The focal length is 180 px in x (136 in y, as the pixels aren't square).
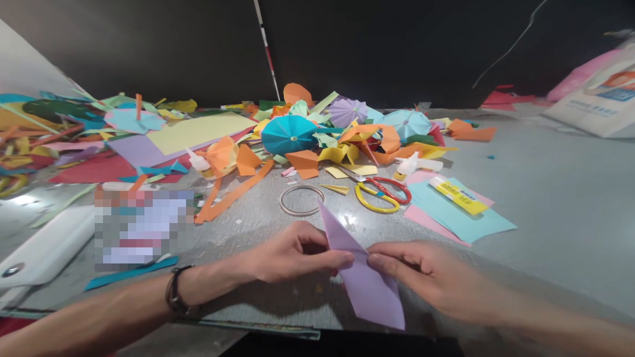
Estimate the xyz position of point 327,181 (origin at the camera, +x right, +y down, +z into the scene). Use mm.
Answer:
(22, 8, 393)

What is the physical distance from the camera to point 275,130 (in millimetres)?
401

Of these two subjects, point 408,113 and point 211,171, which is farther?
point 408,113

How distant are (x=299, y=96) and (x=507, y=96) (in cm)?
94.4

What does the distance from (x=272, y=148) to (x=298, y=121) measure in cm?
10.4

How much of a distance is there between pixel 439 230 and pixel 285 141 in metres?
0.375

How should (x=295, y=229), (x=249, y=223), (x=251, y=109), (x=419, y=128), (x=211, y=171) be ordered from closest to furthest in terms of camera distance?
(x=295, y=229) → (x=249, y=223) → (x=211, y=171) → (x=419, y=128) → (x=251, y=109)

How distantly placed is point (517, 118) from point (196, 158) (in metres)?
1.046

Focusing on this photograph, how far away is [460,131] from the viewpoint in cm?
51.6

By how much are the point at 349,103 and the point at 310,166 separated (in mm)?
286

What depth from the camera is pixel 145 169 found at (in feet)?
1.360

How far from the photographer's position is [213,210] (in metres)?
0.341

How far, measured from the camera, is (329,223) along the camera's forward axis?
19.7 centimetres

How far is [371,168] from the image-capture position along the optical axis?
41.5 cm

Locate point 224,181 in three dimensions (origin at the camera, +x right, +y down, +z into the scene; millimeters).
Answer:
(-206, 8, 402)

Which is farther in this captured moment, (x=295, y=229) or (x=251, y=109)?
(x=251, y=109)

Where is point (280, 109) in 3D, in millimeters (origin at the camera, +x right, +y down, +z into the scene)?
(-109, -272, 523)

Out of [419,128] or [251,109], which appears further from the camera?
[251,109]

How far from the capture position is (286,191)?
1.222ft

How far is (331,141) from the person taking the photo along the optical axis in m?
0.430

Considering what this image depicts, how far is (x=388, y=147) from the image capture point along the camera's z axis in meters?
0.402

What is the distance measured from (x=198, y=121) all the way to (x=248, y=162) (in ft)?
1.311

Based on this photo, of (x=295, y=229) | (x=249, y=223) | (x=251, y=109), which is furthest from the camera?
(x=251, y=109)
